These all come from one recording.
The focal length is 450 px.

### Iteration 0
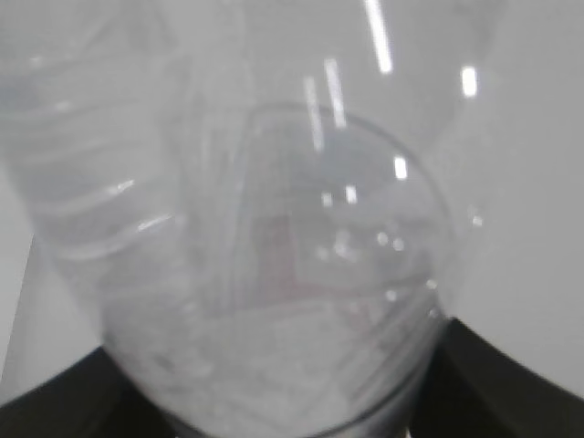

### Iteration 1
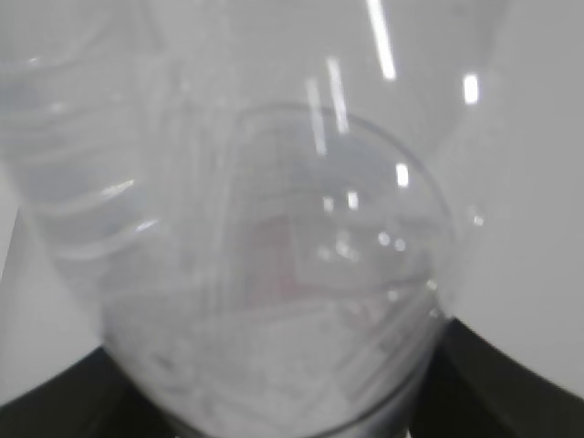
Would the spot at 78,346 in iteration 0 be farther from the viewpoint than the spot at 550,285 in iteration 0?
Yes.
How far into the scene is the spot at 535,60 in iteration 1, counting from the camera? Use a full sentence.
The camera's distance to the spot at 535,60 in iteration 1 comes out to 338 mm.
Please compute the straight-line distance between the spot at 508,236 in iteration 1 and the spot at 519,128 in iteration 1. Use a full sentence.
Measured in 3D, the distance from the spot at 508,236 in iteration 1 to the spot at 519,128 in iteration 1 is 80 mm.
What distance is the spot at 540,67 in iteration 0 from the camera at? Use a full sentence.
The spot at 540,67 in iteration 0 sits 333 mm from the camera.
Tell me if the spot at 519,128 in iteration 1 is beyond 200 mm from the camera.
Yes.
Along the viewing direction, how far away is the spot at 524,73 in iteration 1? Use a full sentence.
The camera sees the spot at 524,73 in iteration 1 at a depth of 337 mm.
